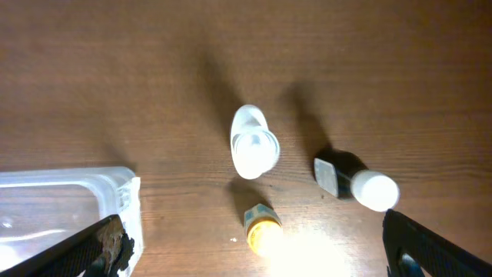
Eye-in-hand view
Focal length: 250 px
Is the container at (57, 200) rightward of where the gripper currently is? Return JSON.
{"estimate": false}
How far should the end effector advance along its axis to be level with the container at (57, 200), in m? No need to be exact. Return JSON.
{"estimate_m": 0.16}
